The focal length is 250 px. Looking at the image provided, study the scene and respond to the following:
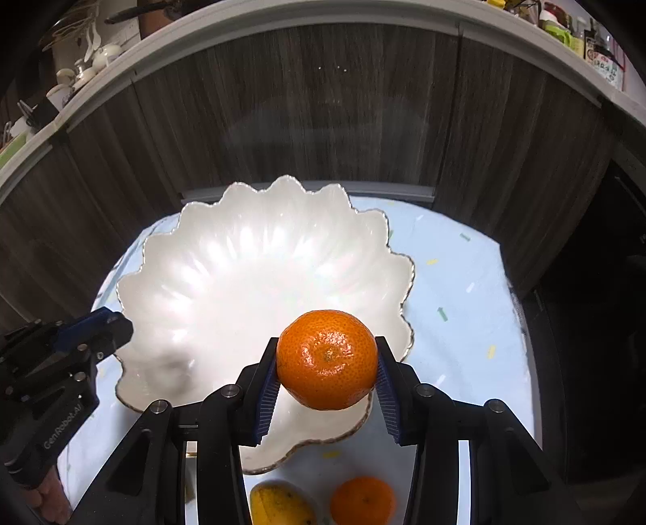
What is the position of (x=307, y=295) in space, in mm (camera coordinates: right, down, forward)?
(-19, 18, 250)

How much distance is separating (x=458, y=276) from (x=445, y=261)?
0.025m

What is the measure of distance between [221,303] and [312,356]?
0.192m

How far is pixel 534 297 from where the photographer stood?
553 millimetres

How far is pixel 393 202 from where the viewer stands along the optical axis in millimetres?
338

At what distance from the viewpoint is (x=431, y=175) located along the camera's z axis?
0.419 m

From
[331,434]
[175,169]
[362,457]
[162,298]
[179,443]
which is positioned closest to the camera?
[179,443]

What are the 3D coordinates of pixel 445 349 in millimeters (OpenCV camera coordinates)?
(110, 66, 206)

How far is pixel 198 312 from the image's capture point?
9.73 inches

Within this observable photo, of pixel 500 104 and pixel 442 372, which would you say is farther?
pixel 500 104

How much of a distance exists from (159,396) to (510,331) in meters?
0.336

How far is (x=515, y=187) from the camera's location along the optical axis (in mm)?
384

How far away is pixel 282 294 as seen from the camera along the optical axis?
0.253 meters

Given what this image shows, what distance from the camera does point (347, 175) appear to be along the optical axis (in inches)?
17.69

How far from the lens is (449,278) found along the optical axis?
0.251 meters

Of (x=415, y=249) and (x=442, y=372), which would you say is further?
(x=415, y=249)

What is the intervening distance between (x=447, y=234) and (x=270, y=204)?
8.65 inches

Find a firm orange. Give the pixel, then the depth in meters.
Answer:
[328,359], 0.093 meters
